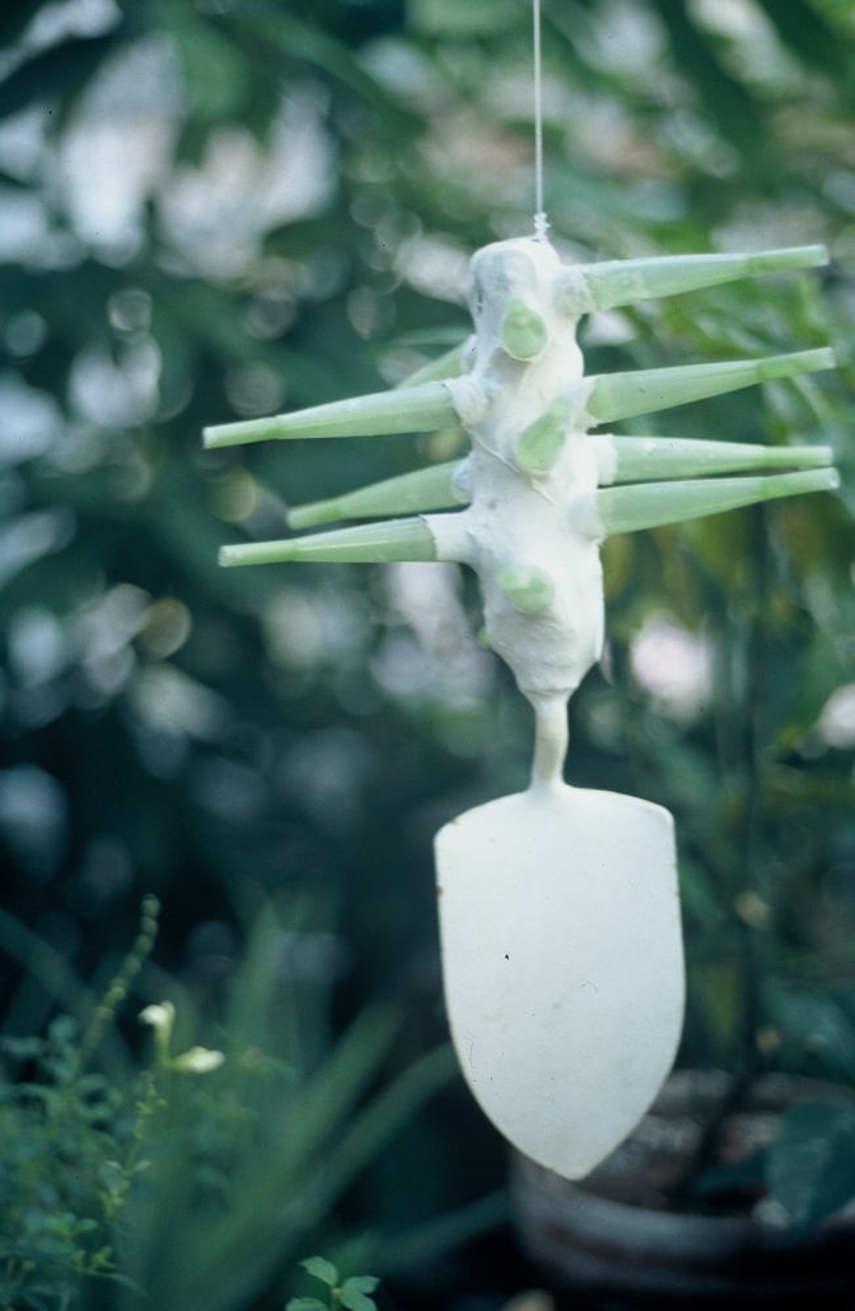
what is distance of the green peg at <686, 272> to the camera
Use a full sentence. From where the picture was taken, the green peg at <686, 272> is about 67.9 cm away.
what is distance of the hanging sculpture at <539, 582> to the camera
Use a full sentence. From where the picture was taken, the hanging sculpture at <539, 582> is about 66.9 cm away.
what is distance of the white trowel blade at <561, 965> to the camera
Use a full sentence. From where the picture was taken, the white trowel blade at <561, 965> is about 70.6 cm away.
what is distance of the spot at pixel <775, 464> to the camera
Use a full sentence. From where the picture was taken, the spot at pixel <775, 464> is about 68.3 cm away.
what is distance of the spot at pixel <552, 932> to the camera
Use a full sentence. From where the picture was taken, the spot at pixel <552, 932> is about 70.7 cm away.
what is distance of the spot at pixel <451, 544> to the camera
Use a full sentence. From where the picture was taken, the spot at pixel <451, 544> is about 69.1 cm away.
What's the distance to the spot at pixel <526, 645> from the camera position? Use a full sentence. Looking through the camera, the spot at pixel <526, 645> is about 68.9 cm away.
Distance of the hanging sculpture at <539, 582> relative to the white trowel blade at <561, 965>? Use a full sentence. The distance of the white trowel blade at <561, 965> from the hanging sculpture at <539, 582> is about 14.7 cm.
